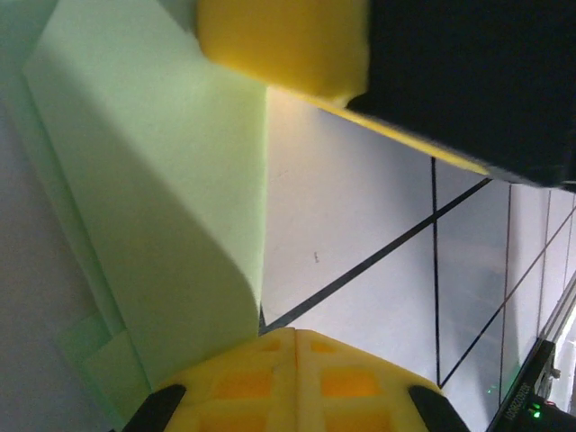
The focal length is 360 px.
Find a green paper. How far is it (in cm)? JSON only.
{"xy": [157, 132], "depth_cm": 7.1}
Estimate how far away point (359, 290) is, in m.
0.127
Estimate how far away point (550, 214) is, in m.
0.306
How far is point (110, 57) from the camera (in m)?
0.063
